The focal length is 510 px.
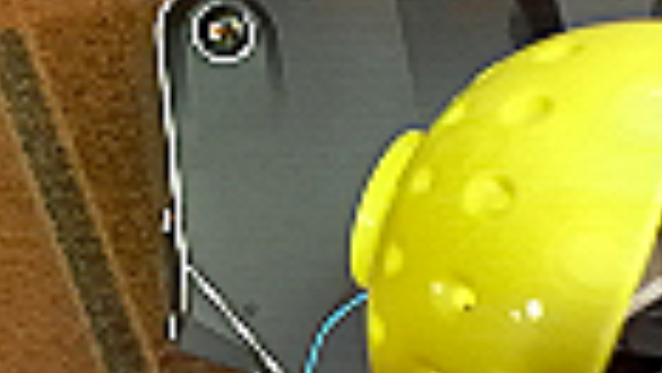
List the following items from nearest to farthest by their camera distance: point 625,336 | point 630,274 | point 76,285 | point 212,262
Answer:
point 630,274
point 625,336
point 212,262
point 76,285

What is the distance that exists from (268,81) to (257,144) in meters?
0.056

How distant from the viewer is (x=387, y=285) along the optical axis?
0.347 ft

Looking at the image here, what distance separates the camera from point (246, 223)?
0.426 meters

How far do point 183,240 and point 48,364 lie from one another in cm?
37.5

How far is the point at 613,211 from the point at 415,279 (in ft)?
0.119

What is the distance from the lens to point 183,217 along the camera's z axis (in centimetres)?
41.4

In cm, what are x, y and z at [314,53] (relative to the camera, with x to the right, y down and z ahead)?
(-1.5, -11.9, 46.0)

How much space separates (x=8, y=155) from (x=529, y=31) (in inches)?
25.26

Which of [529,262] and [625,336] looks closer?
[529,262]

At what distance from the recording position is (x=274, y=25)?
0.451m

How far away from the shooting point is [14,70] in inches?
25.41

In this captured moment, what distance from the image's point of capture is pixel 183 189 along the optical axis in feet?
1.364

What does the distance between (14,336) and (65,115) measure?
11.13 inches

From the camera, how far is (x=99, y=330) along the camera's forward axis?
0.657m

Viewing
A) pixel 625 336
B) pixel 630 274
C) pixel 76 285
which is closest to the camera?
pixel 630 274

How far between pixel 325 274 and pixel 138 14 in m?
0.476

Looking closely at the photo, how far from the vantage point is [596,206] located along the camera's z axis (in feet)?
0.267

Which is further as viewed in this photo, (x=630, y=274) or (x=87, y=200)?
(x=87, y=200)

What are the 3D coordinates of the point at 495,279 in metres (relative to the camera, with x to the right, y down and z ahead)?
(0.028, 0.016, 0.088)

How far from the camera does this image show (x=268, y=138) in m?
0.440

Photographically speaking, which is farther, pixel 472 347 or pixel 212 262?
pixel 212 262

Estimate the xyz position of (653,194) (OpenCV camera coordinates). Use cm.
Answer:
(4.9, 0.1, 7.9)
